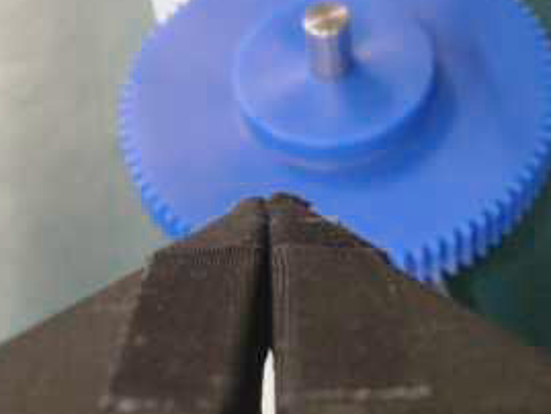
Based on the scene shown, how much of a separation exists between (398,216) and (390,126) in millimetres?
23

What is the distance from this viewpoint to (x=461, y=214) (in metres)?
0.329

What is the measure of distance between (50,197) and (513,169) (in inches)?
5.99

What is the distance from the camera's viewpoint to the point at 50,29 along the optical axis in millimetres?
457

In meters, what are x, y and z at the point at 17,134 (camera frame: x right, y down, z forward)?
(-0.083, -0.023, 0.431)

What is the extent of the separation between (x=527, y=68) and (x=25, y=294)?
159 millimetres

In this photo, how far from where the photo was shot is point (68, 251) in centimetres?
40.1

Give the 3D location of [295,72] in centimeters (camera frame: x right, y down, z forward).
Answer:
(0.5, -3.5, 35.0)

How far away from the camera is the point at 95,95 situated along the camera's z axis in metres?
0.437

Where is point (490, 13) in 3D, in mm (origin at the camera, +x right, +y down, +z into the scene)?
(59, -53, 366)

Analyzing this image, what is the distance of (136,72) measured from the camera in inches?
14.55

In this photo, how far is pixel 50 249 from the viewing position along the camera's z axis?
403 mm

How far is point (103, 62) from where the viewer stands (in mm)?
445

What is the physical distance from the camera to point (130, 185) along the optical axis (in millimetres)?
413

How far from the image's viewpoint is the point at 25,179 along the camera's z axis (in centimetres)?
42.0
